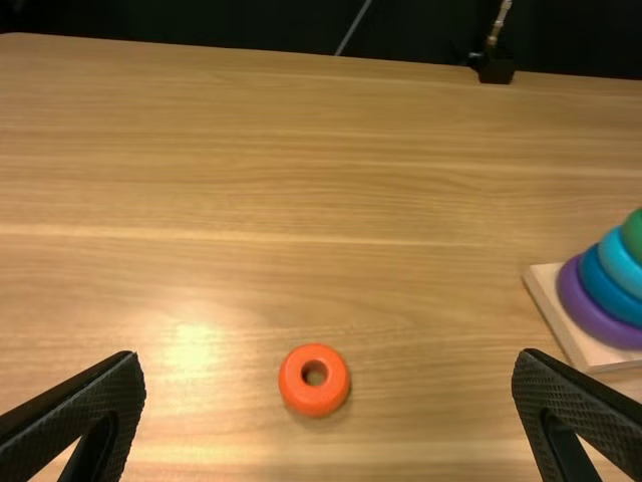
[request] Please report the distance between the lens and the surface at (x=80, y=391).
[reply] Its depth is about 2.6 inches.
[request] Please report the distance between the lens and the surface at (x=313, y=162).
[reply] Its depth is about 15.8 inches.
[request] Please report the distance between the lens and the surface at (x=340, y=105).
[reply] Its depth is about 18.7 inches.
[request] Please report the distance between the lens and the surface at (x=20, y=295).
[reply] Its depth is about 10.8 inches.
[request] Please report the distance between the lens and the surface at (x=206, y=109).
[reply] Its depth is about 17.5 inches.
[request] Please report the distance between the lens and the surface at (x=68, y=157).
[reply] Its depth is about 14.7 inches.
